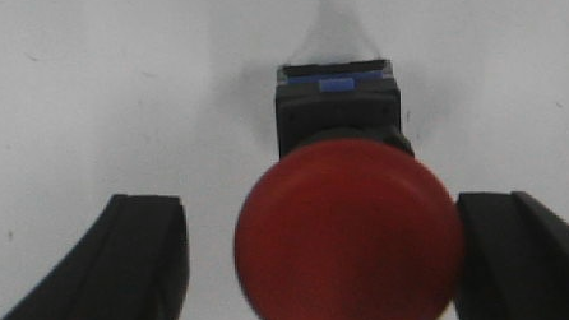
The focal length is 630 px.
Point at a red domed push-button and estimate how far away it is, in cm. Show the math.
Position in the image: (348, 242)
Edges: (235, 247), (463, 247)
Span in pixels = 463 − 235 = 228 px
Real span ≈ 3.9 cm
Depth = focal length × real span / span in pixels = 630 × 3.9 / 228 = 10.8 cm
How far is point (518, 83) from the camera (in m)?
0.18
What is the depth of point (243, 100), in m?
0.18
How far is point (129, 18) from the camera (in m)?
0.17
